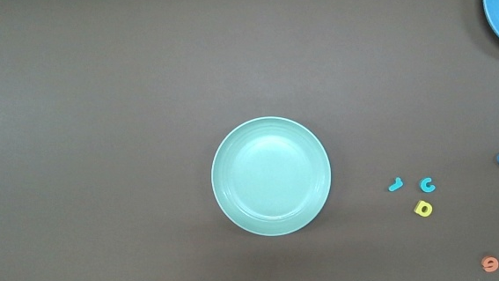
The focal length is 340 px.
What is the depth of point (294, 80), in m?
0.576
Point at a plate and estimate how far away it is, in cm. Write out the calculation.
Pixel: (271, 170)
Endpoints: (229, 134), (313, 218)
Size in pixels = √((313 − 229)² + (218 − 134)²) = 119 px
True size ≈ 19.6 cm
Distance from the camera = focal length × true size ÷ size in pixels = 340 × 19.6 ÷ 119 = 56.0 cm
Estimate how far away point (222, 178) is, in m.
0.572
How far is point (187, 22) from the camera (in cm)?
57.5
